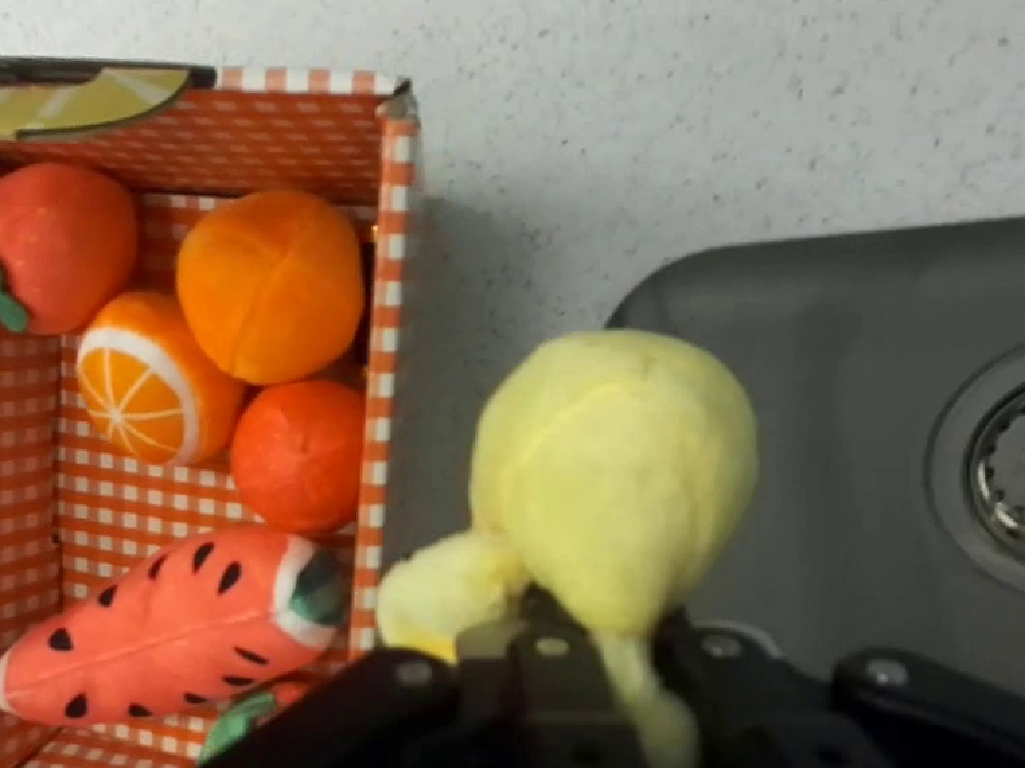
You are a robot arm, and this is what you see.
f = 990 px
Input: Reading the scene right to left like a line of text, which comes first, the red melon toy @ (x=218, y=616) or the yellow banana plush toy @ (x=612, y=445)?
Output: The yellow banana plush toy.
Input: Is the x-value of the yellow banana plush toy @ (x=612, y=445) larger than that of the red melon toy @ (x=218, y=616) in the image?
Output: Yes.
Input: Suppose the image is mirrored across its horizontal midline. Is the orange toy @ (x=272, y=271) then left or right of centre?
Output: Left.
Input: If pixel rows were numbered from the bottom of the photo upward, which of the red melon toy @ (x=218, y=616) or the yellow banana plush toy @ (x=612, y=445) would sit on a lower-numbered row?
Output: The red melon toy.
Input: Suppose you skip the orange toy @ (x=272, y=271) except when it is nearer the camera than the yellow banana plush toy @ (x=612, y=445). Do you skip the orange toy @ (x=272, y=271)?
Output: Yes.
